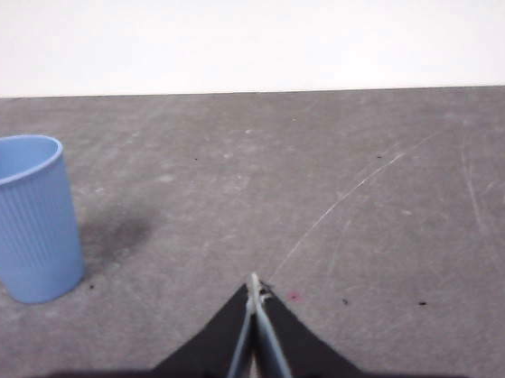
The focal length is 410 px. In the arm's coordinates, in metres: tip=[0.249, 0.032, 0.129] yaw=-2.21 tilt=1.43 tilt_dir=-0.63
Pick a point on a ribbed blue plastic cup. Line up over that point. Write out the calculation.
Ribbed blue plastic cup: at (15, 209)
Going straight down, the gripper lands: below the picture
Offset right in the picture ≈ -0.151 m
Offset up in the picture ≈ 0.123 m
Picture right, in the arm's axes = (cos(yaw), sin(yaw)) = (cos(-2.21), sin(-2.21)) = (-0.597, -0.803)
Picture up, in the arm's axes = (-sin(yaw), cos(yaw)) = (0.803, -0.597)
Move = offset right × picture right + offset up × picture up = -0.151 × (-0.597, -0.803) + 0.123 × (0.803, -0.597) = (0.189, 0.048) m
Goal = tip + move = (0.249, 0.032) + (0.189, 0.048) = (0.438, 0.080) m
Distance to move = √(0.189² + 0.048²) = 0.195 m
Already lined up (within 0.02 m)? 0.195 ≥ 0.02, so no
